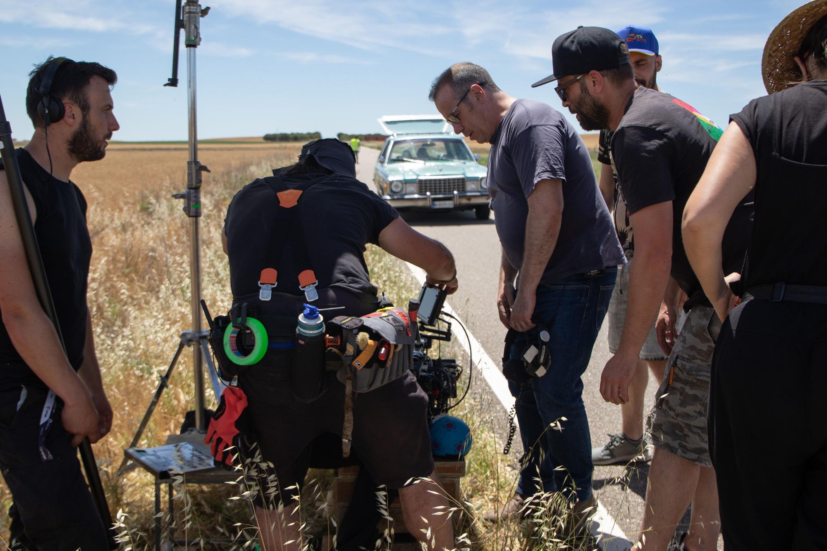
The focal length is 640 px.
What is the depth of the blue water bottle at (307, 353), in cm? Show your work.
Edge pixels: (309, 304), (308, 403)
Actual size ≈ 32.1 cm
Apparent size = √((309 − 308)² + (403 − 304)²) = 99 px
Depth = focal length × actual size ÷ apparent size = 640 × 32.1 ÷ 99 = 207.5 cm
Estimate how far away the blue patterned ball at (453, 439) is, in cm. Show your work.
Edge pixels: (447, 414), (447, 458)
Actual size ≈ 19.1 cm
Apparent size = 458 − 414 = 44 px
Depth = focal length × actual size ÷ apparent size = 640 × 19.1 ÷ 44 = 277.8 cm
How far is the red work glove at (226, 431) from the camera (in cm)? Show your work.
Edge pixels: (234, 385), (217, 465)
Actual size ≈ 29.4 cm
Apparent size = √((234 − 217)² + (465 − 385)²) = 82 px
Depth = focal length × actual size ÷ apparent size = 640 × 29.4 ÷ 82 = 229.5 cm
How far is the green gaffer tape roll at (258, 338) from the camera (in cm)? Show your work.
Edge pixels: (246, 316), (246, 365)
Actual size ≈ 16.4 cm
Apparent size = 365 − 316 = 49 px
Depth = focal length × actual size ÷ apparent size = 640 × 16.4 ÷ 49 = 214.2 cm
